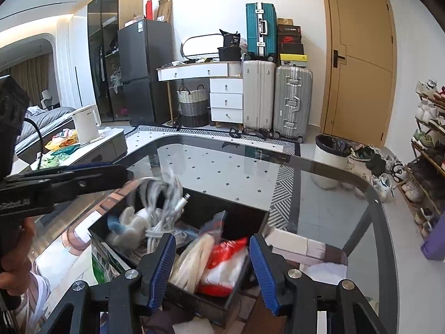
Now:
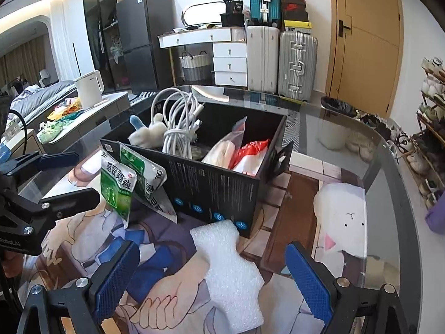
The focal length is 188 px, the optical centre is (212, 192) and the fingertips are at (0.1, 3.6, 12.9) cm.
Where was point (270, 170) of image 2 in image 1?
[244, 281]
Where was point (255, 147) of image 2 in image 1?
[233, 248]
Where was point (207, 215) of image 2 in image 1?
[189, 310]
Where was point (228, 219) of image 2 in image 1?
[205, 318]
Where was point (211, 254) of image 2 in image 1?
out of view
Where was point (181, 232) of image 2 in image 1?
[166, 319]
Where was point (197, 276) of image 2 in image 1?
out of view
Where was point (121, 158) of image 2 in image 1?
[108, 257]
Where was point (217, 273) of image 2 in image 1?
out of view
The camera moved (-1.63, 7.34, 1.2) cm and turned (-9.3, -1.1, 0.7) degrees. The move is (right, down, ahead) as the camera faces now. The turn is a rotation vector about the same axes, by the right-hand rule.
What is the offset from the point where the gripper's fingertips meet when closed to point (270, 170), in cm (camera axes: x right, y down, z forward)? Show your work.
In image 1: (244, 281)
Lens distortion: too large to triangulate
Estimated depth ≈ 15.1 cm
Right of the camera = (x - centre x) × depth / focal length = (270 - 212) × 15.1 / 188 = 4.7 cm
Down from the camera = (y - centre y) × depth / focal length = (170 - 192) × 15.1 / 188 = -1.8 cm
From the fingertips = (right, down, depth) - fingertips = (4.7, -1.8, 15.1) - (0.1, 3.6, 12.9) = (4.6, -5.4, 2.2) cm
Between the fingers? no
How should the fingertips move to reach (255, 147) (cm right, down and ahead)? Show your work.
In image 1: (233, 248)
Lens distortion: small
Corrected for the turn = (233, 248) rotated by (9.3, 1.1, -0.7) degrees = (236, 216)
Parallax in y = 216 - 147 = 69 px
Pixels from centre = 216 - 192 = 24 px
Depth = (focal length × move down - pixels from centre × move ahead) / parallax = (188 × 7.34 - 24 × 1.2) / 69 = (1379.92 - 28.8) / 69 = 1351.12 / 69 = 19.6 cm
Right of the camera ≈ 4.6 cm
Down from the camera ≈ -4.9 cm
From the fingertips = (right, down, depth) - fingertips = (4.6, -4.9, 19.6) - (0.1, 3.6, 12.9) = (4.5, -8.5, 6.7) cm
Between the fingers? no
